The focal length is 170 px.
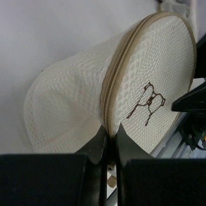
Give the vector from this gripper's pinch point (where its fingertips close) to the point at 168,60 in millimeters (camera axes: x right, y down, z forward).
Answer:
(56, -61, 10)

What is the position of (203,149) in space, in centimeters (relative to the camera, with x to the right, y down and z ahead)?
(27.0, 12.4, 43.4)

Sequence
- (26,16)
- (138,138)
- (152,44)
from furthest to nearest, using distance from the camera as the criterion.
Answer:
1. (26,16)
2. (138,138)
3. (152,44)

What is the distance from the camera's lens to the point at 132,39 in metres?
0.11

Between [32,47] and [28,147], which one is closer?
[28,147]

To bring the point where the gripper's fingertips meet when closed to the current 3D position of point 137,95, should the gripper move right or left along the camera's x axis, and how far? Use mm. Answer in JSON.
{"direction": "right", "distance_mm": 23}

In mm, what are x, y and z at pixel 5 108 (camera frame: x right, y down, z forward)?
(-116, 6, 205)

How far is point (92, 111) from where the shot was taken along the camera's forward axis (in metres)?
0.12

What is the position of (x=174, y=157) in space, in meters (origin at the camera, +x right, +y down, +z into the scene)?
(0.158, 0.120, 0.359)

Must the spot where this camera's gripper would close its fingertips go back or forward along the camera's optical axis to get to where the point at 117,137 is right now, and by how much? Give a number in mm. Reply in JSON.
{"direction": "back", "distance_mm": 45}

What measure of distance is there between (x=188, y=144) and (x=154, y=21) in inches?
14.21

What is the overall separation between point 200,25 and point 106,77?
0.69 meters

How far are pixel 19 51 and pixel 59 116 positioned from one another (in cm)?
13.5

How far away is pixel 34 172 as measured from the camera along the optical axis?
0.109 ft

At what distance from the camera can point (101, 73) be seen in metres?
0.11

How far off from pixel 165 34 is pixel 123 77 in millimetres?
64

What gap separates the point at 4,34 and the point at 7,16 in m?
0.03

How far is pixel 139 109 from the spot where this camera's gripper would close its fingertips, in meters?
0.03

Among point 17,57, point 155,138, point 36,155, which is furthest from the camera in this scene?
point 17,57

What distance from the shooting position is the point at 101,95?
10.8cm

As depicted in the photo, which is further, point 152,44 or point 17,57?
point 17,57

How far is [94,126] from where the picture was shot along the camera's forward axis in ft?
0.47

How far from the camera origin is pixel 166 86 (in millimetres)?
176

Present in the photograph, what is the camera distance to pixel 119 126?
0.12 metres

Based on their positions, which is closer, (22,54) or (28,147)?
(28,147)

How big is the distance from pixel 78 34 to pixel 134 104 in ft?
0.71

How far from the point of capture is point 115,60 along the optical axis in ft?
0.36
